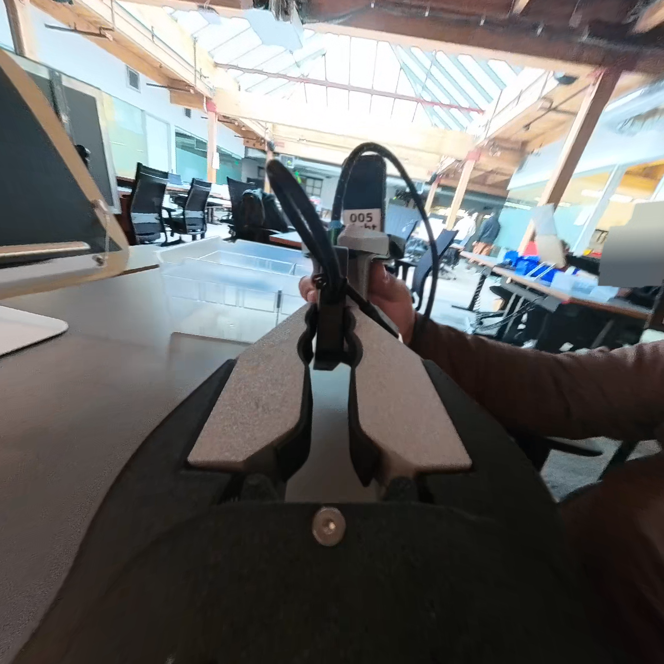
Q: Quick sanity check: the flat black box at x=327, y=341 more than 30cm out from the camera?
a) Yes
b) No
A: b
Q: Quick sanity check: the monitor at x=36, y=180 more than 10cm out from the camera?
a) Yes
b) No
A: a
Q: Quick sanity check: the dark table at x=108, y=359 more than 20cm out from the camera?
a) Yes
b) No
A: a
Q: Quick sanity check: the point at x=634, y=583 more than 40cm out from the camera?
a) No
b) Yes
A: a
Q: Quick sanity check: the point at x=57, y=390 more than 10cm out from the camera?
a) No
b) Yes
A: b
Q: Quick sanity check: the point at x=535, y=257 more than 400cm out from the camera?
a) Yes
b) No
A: b
